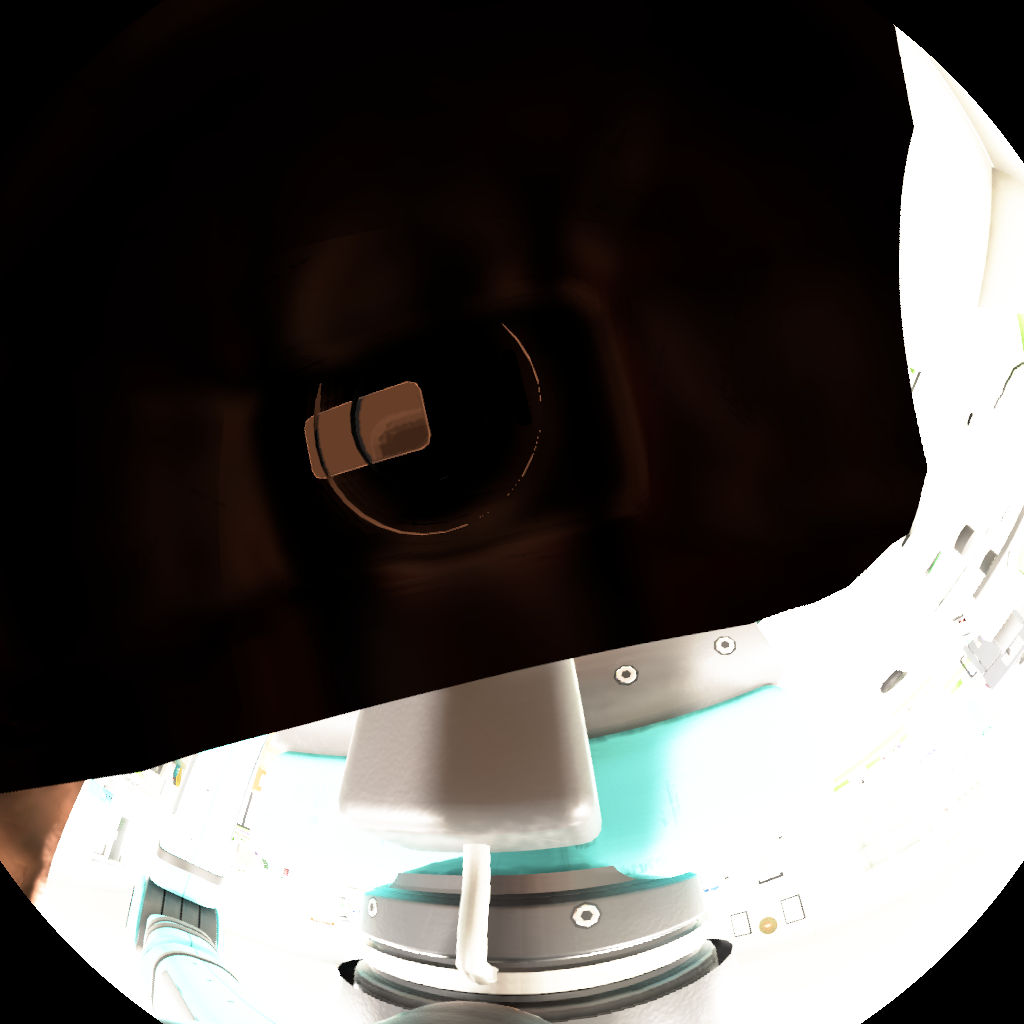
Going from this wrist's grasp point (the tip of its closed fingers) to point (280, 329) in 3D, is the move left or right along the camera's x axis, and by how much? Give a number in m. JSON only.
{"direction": "left", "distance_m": 0.032}

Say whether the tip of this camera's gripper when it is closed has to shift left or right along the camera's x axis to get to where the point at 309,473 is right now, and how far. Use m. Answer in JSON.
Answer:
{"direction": "left", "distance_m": 0.038}

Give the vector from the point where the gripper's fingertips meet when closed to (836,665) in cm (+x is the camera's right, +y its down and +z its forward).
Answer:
(276.0, 129.7, 197.3)

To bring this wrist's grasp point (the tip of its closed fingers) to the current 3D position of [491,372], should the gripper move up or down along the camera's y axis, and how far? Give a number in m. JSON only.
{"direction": "up", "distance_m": 0.032}

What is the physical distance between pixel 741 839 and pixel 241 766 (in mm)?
523

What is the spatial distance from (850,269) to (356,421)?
0.067 m

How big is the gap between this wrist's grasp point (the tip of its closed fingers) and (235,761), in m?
0.468

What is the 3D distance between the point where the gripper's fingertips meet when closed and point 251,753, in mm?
470

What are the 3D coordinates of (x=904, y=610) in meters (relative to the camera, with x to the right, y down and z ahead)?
(0.728, 0.183, 0.398)

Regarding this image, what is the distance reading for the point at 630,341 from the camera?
1.83 inches

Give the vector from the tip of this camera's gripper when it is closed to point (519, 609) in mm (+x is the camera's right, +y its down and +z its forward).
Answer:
(1, 0, -129)

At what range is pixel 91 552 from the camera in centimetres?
2.3

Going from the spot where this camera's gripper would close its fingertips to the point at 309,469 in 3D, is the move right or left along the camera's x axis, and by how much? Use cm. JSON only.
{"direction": "left", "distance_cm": 3.7}

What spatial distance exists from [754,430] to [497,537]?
0.042 meters

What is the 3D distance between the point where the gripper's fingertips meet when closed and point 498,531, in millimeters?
100

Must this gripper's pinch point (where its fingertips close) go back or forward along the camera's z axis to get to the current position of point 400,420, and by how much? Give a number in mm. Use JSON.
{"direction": "back", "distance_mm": 99}

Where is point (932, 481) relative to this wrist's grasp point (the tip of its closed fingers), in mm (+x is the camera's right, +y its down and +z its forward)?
(547, -48, 100)

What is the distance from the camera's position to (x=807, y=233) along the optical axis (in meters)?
0.011

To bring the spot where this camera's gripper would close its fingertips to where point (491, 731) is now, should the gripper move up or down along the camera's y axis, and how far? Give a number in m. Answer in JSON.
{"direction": "down", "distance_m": 0.017}

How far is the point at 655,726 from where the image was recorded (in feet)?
0.175
